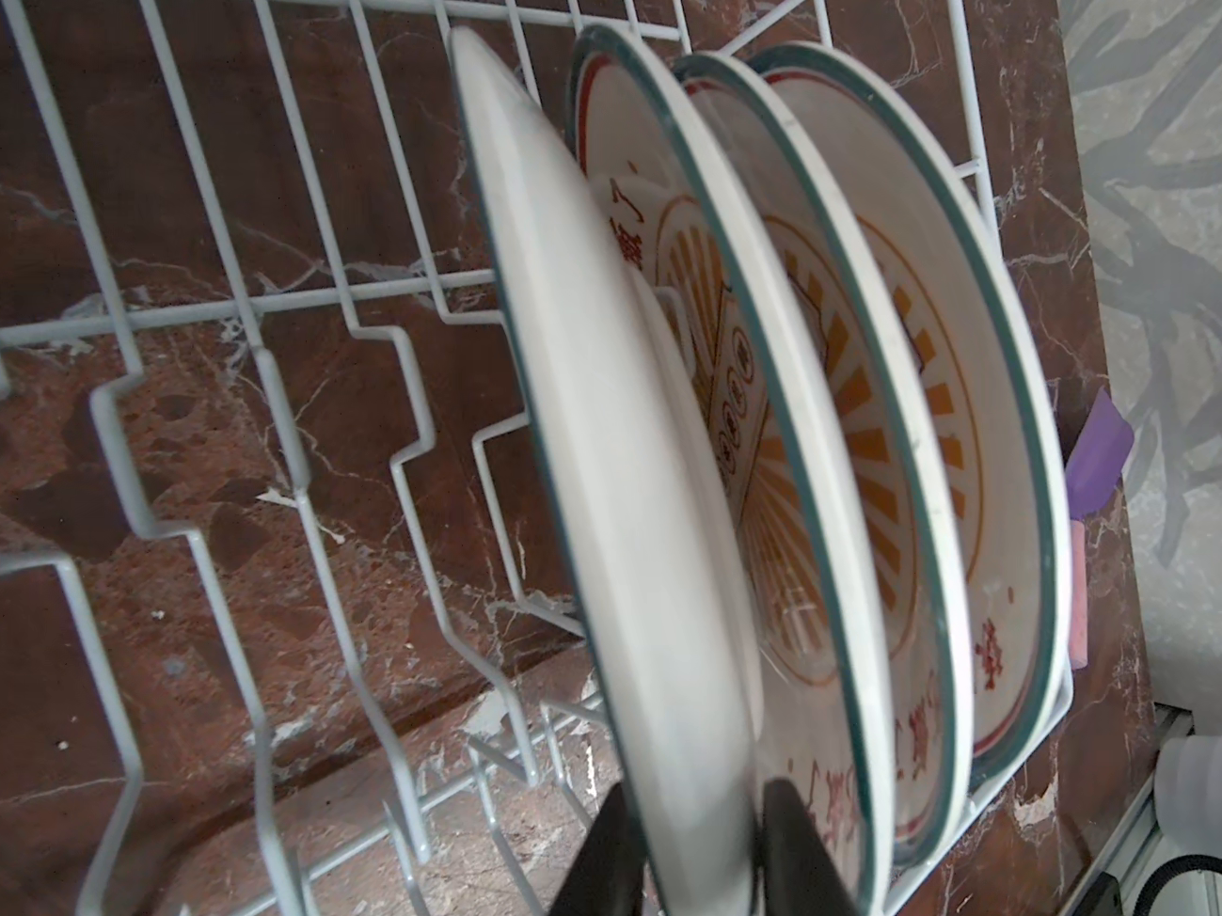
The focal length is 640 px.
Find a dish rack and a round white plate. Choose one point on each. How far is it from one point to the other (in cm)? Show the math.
Dish rack: pixel (509, 765), depth ≈ 23.2 cm
Round white plate: pixel (935, 247), depth ≈ 11.1 cm
Gap across the image ≈ 17.9 cm
Depth gap = 23.2 - 11.1 = 12.1 cm
Straight-line distance = sqrt(gap across the image^2 + depth gap^2) = sqrt(17.9^2 + 12.1^2) = 21.6 cm
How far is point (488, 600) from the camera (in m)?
0.233
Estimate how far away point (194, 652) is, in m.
0.183
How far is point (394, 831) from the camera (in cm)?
21.1
